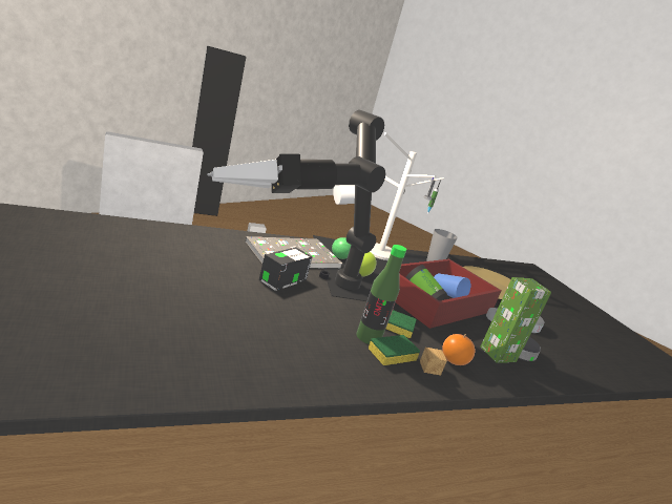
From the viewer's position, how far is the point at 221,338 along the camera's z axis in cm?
92.1

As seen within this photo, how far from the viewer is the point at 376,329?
1.03 m

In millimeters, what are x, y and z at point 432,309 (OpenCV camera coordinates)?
(244, 145, 1178)

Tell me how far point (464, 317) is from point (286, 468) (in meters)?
0.88

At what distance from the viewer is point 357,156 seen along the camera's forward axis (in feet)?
3.04

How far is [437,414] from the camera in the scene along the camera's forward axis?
7.102ft

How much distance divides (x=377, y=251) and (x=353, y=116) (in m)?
0.60

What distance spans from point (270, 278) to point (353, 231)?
0.25 m

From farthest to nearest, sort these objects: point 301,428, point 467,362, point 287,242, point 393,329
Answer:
point 301,428
point 287,242
point 393,329
point 467,362

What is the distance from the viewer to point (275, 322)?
1.02m

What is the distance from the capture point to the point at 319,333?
3.389ft

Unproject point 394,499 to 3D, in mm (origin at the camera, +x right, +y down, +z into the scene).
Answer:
(209, 886, 1665)

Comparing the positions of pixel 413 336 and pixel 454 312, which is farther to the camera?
pixel 454 312

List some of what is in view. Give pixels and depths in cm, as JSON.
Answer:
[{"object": "box", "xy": [515, 319], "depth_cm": 108.0}, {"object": "bottle", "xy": [381, 298], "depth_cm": 100.3}, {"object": "cup", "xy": [453, 284], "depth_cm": 133.9}]

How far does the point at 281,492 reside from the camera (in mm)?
1567

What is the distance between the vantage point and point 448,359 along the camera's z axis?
41.24 inches

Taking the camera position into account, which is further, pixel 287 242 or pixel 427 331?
pixel 287 242

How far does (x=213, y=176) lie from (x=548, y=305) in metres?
1.24
